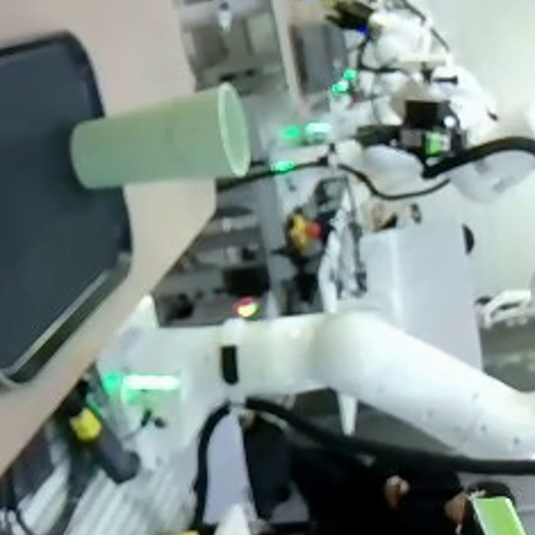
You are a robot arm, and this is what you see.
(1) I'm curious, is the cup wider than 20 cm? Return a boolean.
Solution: false
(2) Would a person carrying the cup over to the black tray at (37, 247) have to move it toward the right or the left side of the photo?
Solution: left
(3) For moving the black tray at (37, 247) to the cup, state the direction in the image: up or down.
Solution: up
